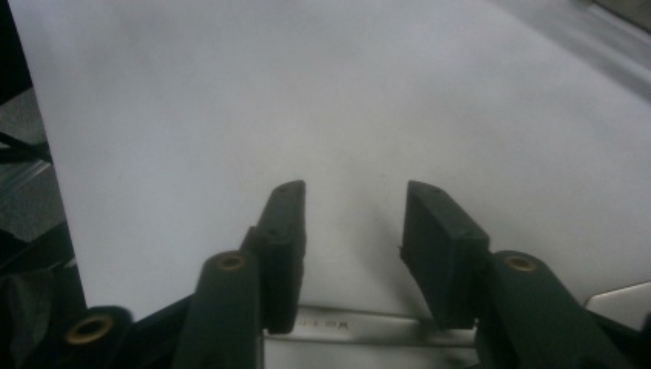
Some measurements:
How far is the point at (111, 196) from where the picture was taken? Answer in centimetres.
17.1 centimetres
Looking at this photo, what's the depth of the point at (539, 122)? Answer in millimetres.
133 millimetres
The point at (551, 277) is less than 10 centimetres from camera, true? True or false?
True
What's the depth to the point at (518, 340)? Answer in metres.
0.052 metres
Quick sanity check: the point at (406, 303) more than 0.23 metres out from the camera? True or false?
False
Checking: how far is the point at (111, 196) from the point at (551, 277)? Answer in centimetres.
18.8 centimetres
